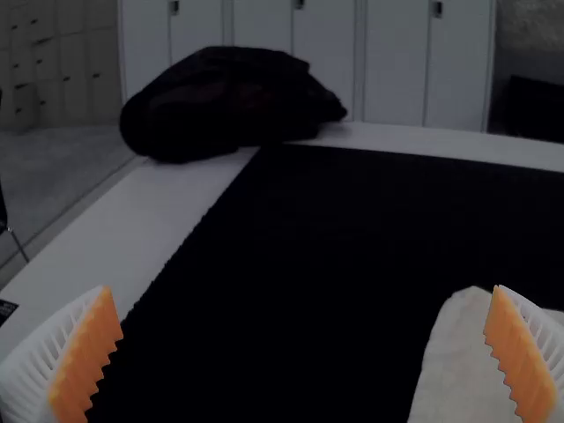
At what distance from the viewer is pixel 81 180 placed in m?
2.770

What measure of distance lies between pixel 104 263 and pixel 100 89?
3.837 meters

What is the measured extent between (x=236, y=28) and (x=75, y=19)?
1.573 meters

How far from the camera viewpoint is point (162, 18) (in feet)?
11.296

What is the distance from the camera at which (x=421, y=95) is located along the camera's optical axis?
11.381 ft

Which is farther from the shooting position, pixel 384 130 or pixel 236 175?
pixel 384 130

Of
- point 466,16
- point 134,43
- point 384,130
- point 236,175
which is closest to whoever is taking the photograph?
point 236,175

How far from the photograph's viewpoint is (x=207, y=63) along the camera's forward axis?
0.966 meters

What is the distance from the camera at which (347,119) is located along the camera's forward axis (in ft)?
11.862

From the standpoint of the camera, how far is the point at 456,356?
1.261 ft

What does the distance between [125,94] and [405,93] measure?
2.334 meters

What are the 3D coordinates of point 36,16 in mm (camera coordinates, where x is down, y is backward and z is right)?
(-1936, -3487, -2574)

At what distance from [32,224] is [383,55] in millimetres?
2649

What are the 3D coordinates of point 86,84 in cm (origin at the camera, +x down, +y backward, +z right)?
(-122.8, -380.2, -199.3)

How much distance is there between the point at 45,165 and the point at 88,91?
3.487ft

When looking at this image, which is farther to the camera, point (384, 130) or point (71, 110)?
point (71, 110)

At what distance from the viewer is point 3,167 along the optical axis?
308.2 cm

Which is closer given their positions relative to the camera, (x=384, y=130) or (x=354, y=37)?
(x=384, y=130)

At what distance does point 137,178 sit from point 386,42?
9.621ft

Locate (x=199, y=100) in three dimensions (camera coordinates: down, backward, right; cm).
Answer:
(-20.3, -78.3, -18.2)

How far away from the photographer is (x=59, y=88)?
384.6 cm

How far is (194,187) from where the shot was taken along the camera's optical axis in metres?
0.755

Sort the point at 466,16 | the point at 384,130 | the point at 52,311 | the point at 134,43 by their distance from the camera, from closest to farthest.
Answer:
1. the point at 52,311
2. the point at 384,130
3. the point at 466,16
4. the point at 134,43
